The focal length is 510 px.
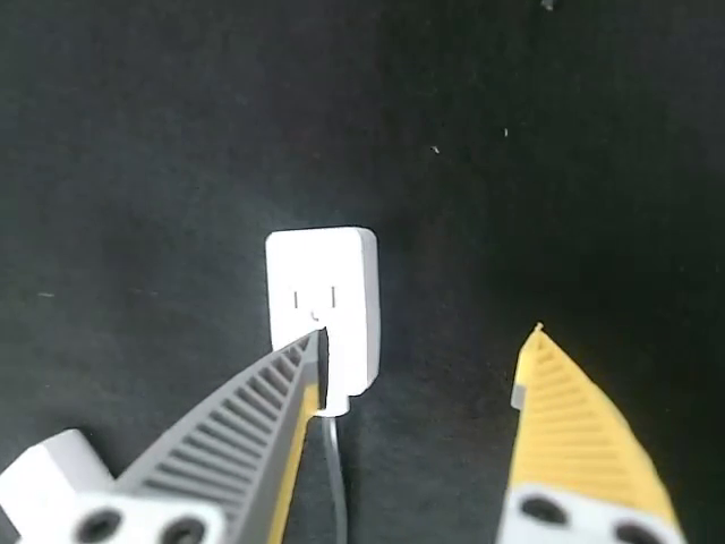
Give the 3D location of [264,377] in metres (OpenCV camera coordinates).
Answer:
(-0.018, 0.024, 0.110)

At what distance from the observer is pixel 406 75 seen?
0.542 feet

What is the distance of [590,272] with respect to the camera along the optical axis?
152 millimetres

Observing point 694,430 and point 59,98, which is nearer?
point 694,430

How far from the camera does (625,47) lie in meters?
0.147

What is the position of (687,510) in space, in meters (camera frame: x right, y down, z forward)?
(0.097, 0.071, 0.148)

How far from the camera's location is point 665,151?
0.145m

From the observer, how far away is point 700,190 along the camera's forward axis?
144mm

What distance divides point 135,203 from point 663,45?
0.592ft

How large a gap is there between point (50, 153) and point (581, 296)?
0.201 m

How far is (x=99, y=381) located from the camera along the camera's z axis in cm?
20.3

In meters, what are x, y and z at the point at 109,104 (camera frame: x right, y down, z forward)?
(-0.091, -0.061, 0.197)

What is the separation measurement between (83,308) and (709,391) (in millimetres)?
215

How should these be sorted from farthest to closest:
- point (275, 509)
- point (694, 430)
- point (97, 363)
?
1. point (97, 363)
2. point (694, 430)
3. point (275, 509)

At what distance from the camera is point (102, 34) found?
0.196 metres

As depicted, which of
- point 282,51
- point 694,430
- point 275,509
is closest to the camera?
point 275,509

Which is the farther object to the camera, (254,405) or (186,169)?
(186,169)

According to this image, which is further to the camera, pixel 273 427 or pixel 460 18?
pixel 460 18

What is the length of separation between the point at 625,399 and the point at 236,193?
0.141 metres

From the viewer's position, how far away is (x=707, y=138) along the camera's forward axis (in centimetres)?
14.2

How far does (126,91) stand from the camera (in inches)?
7.65

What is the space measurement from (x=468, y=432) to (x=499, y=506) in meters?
0.025

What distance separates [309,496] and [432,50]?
154mm
